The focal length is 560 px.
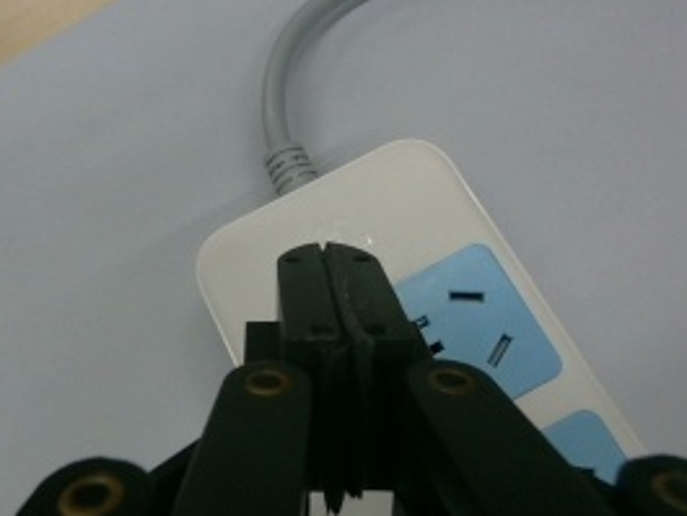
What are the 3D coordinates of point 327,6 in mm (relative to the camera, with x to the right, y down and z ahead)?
(-5, -83, 184)

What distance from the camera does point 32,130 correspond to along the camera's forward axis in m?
0.18

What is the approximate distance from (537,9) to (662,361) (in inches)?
4.55

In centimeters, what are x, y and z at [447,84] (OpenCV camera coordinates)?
(3.2, -5.5, 18.3)

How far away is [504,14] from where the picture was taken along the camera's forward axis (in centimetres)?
19.1

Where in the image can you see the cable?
(278, 73)

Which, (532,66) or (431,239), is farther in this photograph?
(532,66)

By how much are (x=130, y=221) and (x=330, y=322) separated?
4.37 inches

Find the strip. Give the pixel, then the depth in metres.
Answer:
(400, 185), 0.141 metres

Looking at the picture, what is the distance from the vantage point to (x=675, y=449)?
15.4 cm

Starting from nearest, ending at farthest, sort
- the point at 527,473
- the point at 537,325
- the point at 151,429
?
the point at 527,473, the point at 537,325, the point at 151,429

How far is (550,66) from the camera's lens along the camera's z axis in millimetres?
185

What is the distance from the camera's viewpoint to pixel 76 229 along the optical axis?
170mm

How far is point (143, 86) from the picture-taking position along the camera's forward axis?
18.4 cm

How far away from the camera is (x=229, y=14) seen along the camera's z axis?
0.629ft

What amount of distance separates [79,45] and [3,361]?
0.368 ft

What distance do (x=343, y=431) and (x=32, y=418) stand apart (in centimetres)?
11.9

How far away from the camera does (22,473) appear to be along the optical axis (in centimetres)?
15.0

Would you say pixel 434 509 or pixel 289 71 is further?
pixel 289 71
